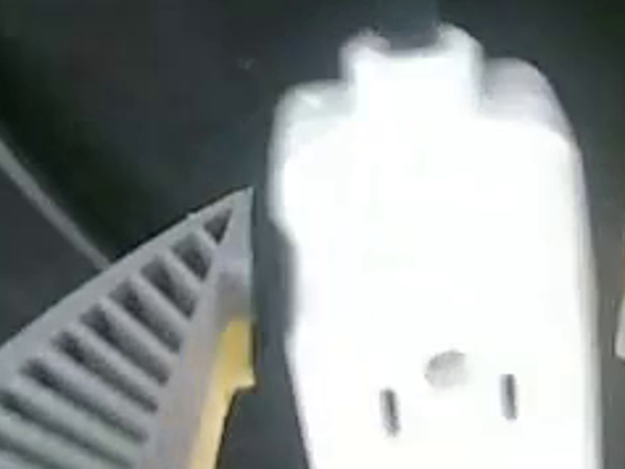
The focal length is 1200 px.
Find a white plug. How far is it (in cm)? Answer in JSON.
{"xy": [425, 172], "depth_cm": 10.4}
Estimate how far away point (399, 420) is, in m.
0.112
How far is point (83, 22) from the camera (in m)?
0.118
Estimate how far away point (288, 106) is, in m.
0.124
